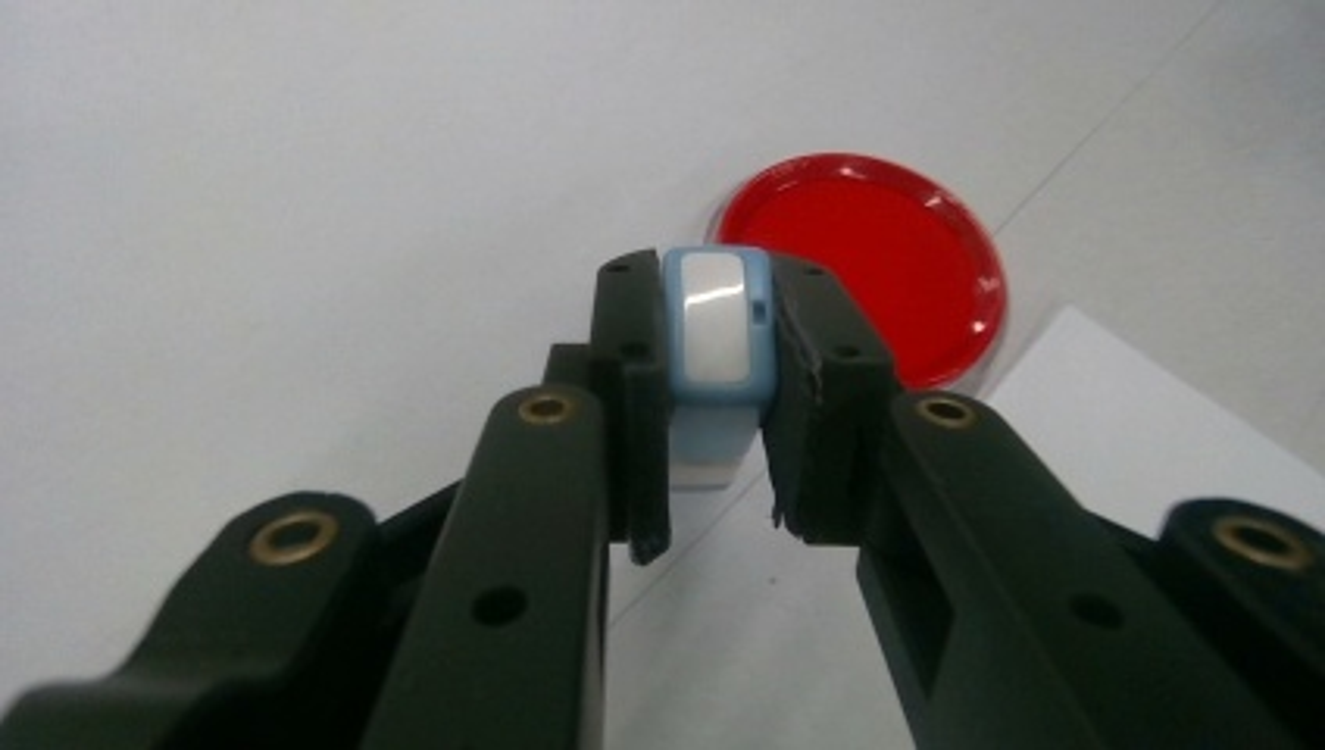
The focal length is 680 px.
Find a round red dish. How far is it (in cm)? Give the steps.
Location: (839, 210)
Endpoints: (774, 170), (994, 340)
Size in pixels = √((994 − 774)² + (340 − 170)²) = 278 px
Actual size ≈ 7.2 cm
Distance = focal length × actual size ÷ size in pixels = 680 × 7.2 ÷ 278 = 17.6 cm
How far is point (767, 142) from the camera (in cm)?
21.2
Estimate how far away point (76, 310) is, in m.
0.169
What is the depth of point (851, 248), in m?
0.178
